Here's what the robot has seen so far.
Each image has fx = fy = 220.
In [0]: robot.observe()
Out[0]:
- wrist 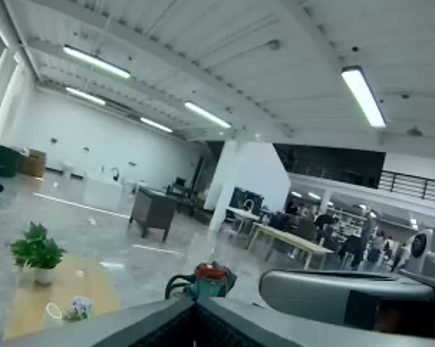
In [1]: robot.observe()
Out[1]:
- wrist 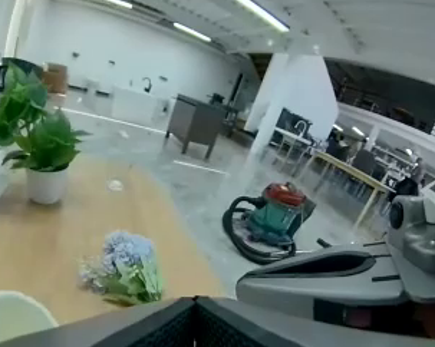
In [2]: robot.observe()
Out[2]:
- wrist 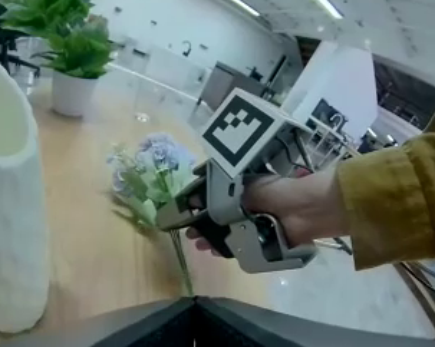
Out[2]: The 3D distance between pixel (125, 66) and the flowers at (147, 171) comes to 4.04 metres.
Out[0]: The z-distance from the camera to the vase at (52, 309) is 0.51 metres.
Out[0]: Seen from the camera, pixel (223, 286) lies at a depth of 1.93 metres.
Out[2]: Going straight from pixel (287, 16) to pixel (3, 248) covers 6.54 metres.
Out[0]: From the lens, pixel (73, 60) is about 3.53 metres away.
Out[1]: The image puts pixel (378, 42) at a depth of 3.06 metres.
